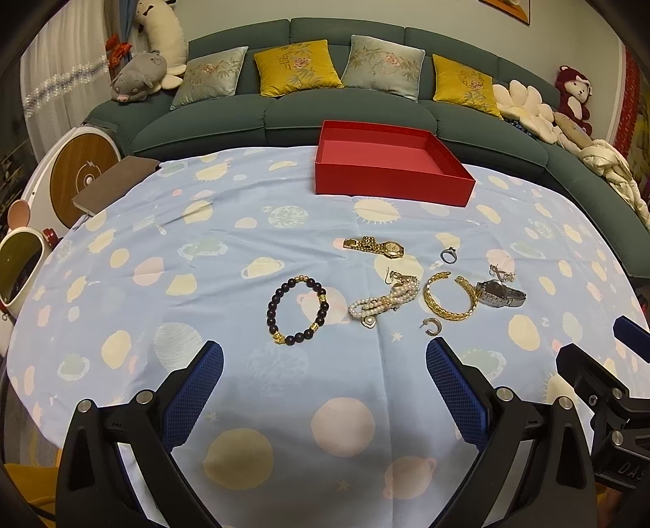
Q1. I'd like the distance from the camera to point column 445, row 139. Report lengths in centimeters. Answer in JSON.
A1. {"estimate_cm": 84.9}

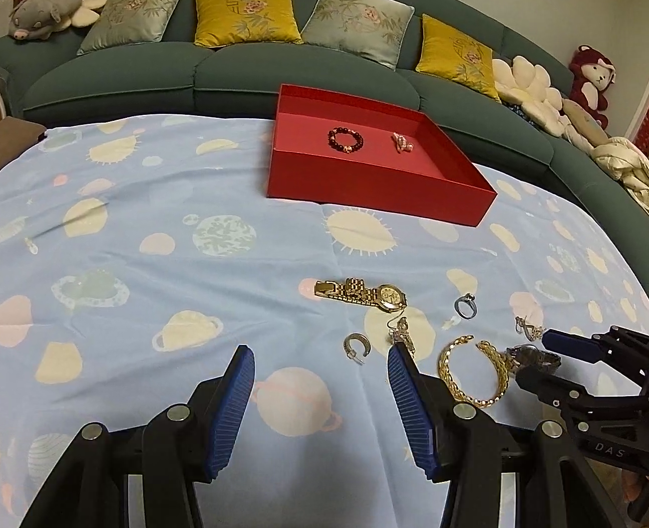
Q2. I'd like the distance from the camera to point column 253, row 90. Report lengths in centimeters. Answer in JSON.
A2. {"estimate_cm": 77.2}

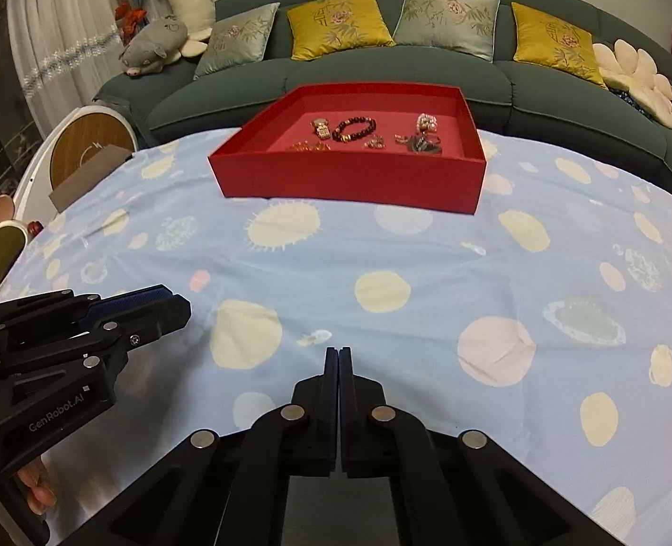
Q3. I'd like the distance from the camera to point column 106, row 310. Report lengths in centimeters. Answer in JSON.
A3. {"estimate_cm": 10.5}

